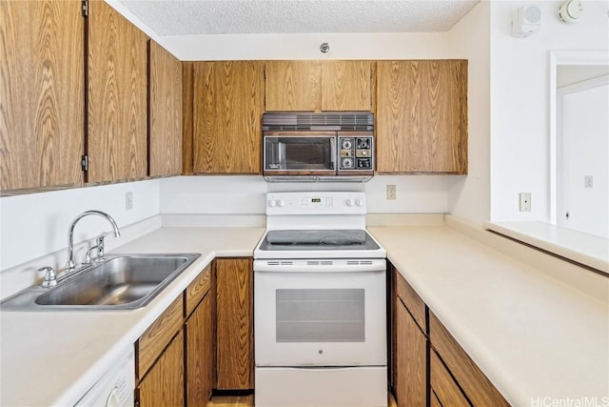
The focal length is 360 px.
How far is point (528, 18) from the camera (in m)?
1.923
